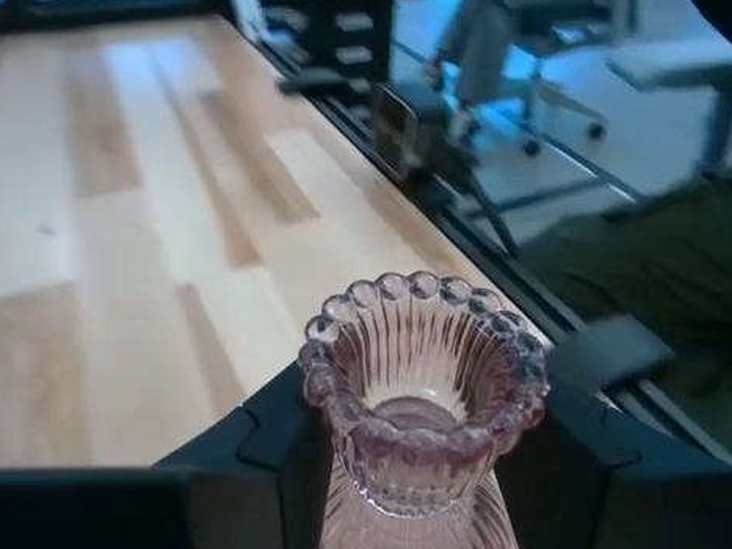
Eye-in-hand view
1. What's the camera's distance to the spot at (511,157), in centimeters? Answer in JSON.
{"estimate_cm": 220.3}
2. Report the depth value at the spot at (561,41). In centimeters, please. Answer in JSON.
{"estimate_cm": 224.9}
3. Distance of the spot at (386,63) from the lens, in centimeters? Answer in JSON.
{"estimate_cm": 73.8}
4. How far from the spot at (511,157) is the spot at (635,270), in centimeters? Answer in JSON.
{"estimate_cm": 168.7}
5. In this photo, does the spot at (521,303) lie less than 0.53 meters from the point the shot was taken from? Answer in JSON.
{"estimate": true}
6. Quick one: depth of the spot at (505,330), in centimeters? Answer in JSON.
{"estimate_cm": 8.7}
